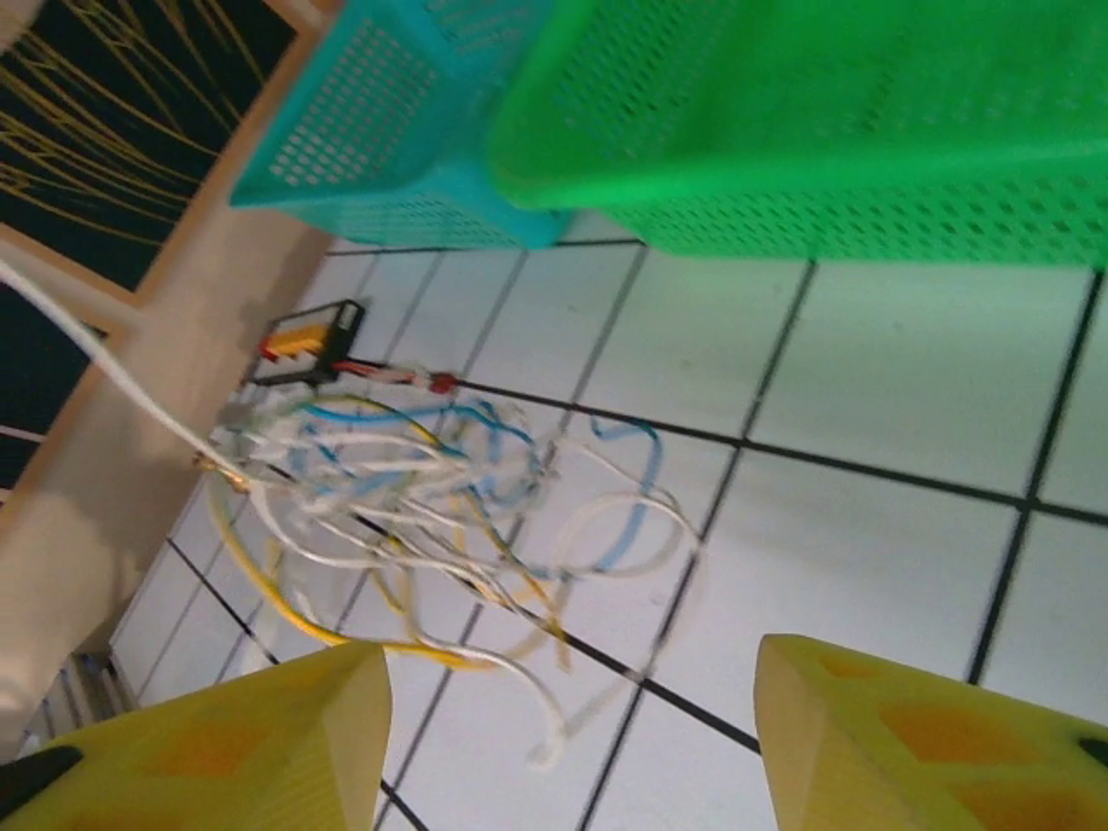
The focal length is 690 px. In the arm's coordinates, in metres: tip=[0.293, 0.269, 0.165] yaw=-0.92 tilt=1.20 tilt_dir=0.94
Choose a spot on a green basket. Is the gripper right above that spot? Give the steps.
Green basket: at (764, 128)
Going straight down, the gripper lands at: (903, 799)
Gap right in the picture: about 0.028 m (measured parallel to the ground, though from here the point appears left of the landing spot)
Gap up in the picture: about 0.291 m
Picture right, in the arm's axes = (cos(yaw), sin(yaw)) = (cos(-0.92), sin(-0.92)) = (0.606, -0.796)
Picture up, in the arm's axes = (-sin(yaw), cos(yaw)) = (0.796, 0.606)
Move = gap right * picture right + gap up * picture up = 0.028 * (0.606, -0.796) + 0.291 * (0.796, 0.606) = (0.249, 0.154) m
Target = tip + move = (0.293, 0.269) + (0.249, 0.154) = (0.542, 0.423) m
Length of the move = sqrt(0.249^2 + 0.154^2) = 0.293 m
Lined up (within 0.02 m)? 0.293 >= 0.02, so no
